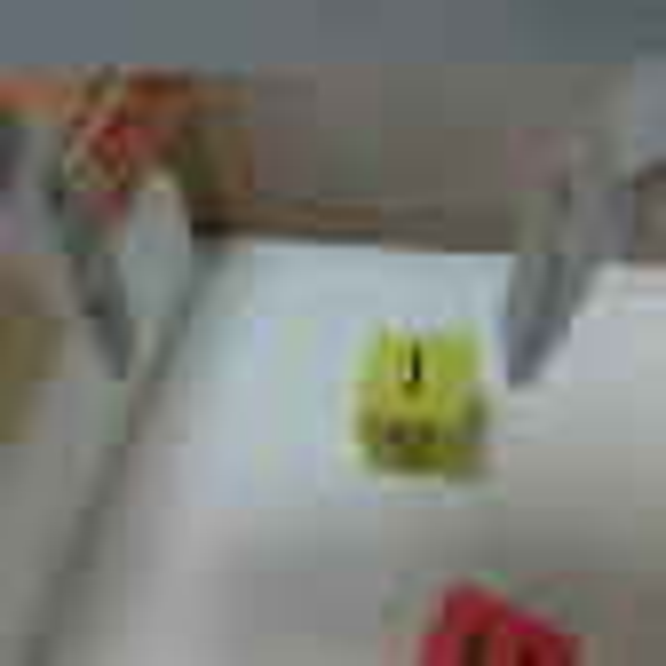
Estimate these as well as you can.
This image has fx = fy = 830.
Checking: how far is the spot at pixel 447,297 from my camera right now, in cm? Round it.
34 centimetres
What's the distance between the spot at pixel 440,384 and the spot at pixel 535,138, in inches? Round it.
8 inches
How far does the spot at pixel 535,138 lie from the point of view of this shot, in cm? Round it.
43 centimetres
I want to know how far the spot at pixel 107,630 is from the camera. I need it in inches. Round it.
10 inches
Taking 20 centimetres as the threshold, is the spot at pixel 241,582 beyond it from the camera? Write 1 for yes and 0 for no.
1
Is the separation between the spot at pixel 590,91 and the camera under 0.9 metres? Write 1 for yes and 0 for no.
1
